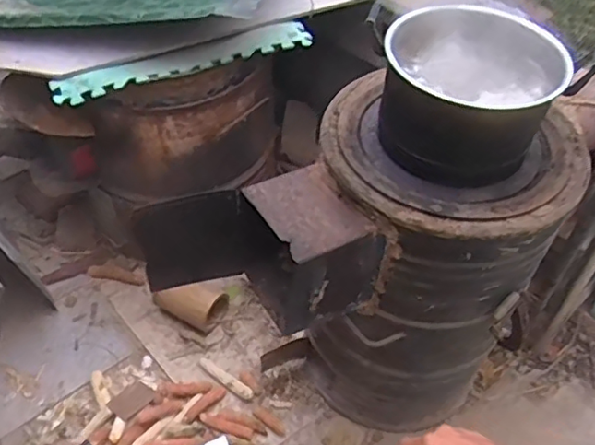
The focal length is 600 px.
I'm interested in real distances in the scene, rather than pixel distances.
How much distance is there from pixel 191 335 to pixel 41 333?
420 mm

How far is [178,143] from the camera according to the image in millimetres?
1413

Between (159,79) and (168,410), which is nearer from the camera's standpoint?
(159,79)

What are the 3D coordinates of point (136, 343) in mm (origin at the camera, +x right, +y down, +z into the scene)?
(-434, 327, 1588)

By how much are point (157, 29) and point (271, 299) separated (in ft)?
2.02

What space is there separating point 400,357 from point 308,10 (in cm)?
80.4

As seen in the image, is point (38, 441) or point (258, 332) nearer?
point (38, 441)

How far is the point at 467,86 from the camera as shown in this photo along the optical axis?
977 millimetres

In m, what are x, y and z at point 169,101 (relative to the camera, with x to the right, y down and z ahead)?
(-0.285, -0.267, 1.326)

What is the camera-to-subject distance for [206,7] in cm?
119.4

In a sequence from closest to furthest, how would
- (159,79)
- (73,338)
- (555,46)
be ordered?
(555,46) < (159,79) < (73,338)

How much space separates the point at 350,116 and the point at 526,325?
2.670ft

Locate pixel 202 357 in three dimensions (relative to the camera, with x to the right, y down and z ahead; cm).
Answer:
(-25.0, 35.6, 154.7)

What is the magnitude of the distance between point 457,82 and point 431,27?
0.342 ft

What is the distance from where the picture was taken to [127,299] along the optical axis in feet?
5.47

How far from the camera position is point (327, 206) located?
99.6 centimetres

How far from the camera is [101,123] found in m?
1.35

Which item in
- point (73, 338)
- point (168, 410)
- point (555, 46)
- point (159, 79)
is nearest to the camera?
point (555, 46)

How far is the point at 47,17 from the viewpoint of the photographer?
128.4cm

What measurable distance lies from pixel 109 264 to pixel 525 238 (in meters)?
1.23

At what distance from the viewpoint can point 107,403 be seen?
142.2 centimetres

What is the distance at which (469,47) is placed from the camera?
3.262 ft

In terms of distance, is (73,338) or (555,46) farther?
(73,338)
